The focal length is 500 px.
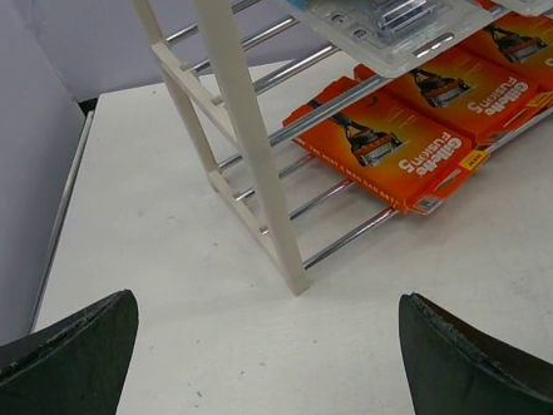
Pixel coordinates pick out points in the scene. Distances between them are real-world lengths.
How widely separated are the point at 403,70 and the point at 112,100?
50.6 cm

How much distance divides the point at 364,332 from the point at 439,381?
338 mm

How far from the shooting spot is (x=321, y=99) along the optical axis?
556mm

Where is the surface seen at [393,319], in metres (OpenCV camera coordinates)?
(0.106, 0.101, 0.438)

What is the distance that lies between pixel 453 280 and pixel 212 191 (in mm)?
286

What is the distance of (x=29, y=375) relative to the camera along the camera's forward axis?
0.277ft

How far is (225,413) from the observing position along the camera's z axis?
1.359ft

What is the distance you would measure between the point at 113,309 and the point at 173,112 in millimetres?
591

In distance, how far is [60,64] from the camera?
714 mm

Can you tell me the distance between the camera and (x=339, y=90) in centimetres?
55.9

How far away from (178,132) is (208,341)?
12.09 inches

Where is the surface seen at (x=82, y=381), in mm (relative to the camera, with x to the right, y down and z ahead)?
(-43, 38, 106)

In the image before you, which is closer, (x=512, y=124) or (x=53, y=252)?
(x=512, y=124)

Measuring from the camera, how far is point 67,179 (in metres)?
0.691

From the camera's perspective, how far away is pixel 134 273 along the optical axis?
1.734 feet

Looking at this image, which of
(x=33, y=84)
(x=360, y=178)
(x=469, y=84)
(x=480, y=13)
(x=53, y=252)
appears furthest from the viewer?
(x=33, y=84)

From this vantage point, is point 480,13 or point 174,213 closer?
point 480,13

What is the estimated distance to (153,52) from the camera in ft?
1.412

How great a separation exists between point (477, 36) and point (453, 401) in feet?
1.856

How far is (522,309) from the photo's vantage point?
42.0cm

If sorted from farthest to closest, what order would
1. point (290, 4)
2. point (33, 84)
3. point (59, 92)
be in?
point (59, 92) > point (33, 84) > point (290, 4)

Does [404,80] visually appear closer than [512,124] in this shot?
No

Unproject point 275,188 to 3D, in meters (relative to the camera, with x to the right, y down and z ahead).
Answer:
(-0.001, -0.013, 0.360)
